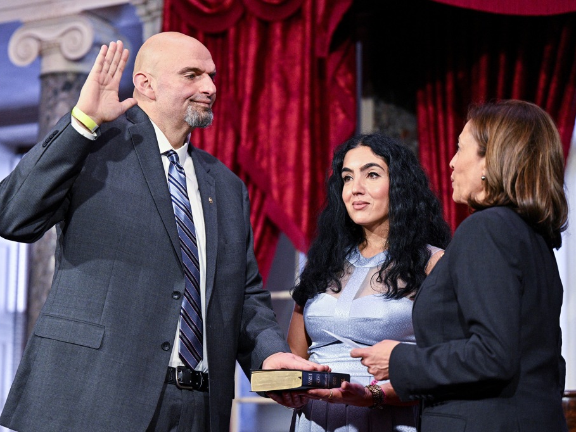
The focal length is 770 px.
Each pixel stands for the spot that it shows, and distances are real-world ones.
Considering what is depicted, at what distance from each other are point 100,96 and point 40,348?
0.69m

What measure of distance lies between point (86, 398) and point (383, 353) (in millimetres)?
817

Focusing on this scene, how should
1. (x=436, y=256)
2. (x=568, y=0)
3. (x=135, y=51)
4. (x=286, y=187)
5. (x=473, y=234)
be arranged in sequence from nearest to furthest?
1. (x=473, y=234)
2. (x=436, y=256)
3. (x=568, y=0)
4. (x=286, y=187)
5. (x=135, y=51)

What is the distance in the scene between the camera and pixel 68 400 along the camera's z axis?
2.03 meters

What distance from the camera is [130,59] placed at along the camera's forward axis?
5.78 meters

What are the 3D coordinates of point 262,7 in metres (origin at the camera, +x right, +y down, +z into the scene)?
(-0.15, -1.18, 4.36)

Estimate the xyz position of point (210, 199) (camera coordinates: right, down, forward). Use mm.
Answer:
(-248, -51, 2446)

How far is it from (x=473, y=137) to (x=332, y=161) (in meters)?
1.10

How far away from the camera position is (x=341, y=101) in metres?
4.16

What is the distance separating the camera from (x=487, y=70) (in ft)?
13.3

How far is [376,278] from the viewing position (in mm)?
2511

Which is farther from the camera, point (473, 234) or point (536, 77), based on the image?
point (536, 77)

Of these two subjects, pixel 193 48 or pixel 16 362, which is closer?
pixel 193 48

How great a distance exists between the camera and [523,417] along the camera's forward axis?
62.4 inches

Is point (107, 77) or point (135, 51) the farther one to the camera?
point (135, 51)

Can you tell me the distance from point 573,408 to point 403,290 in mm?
953

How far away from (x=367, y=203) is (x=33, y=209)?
43.5 inches

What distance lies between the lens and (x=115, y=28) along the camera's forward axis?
5.10 m

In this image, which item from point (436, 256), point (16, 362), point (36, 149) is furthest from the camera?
point (16, 362)

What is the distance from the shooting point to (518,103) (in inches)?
69.9

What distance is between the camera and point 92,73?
2063 millimetres

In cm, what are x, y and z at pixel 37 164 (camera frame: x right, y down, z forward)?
(-66, -14, 202)

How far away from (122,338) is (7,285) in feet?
19.1
